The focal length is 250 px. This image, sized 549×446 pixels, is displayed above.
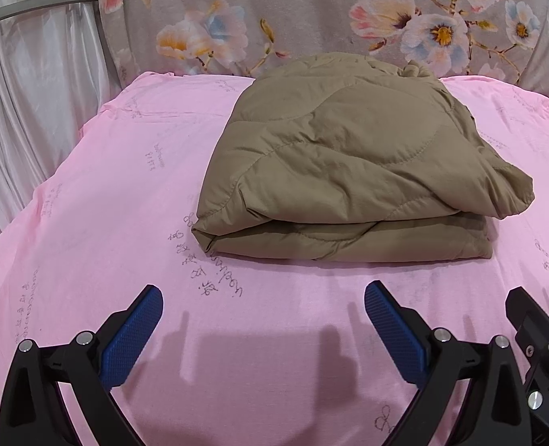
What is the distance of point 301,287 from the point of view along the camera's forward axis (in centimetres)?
15.9

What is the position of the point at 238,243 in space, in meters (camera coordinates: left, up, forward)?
(0.025, -0.014, 0.170)

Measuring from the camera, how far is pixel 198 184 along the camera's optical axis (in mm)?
265

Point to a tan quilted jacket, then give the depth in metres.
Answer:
(346, 159), 0.141 metres

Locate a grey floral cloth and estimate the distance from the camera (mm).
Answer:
(302, 10), 426 mm

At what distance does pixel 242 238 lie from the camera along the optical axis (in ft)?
0.548

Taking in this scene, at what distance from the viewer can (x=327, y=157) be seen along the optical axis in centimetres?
14.6

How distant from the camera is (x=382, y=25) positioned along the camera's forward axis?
0.419 meters

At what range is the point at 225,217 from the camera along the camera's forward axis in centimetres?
15.9

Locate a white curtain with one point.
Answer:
(20, 91)

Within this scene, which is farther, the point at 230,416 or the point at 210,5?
the point at 210,5

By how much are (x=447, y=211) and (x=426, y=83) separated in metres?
0.146

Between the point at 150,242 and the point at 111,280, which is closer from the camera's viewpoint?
the point at 111,280

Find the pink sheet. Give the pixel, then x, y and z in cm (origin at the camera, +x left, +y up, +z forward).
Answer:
(101, 232), at (19.0, -1.2, 22.6)

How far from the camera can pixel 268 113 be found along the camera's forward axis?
187 millimetres

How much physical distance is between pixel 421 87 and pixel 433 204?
123mm

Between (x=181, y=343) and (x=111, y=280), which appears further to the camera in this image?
(x=111, y=280)

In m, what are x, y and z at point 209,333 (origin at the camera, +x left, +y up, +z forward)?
(0.040, -0.070, 0.142)

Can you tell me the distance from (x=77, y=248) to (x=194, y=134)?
0.845 ft

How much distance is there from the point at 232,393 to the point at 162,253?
5.09 inches

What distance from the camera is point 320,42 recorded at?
49.1 cm
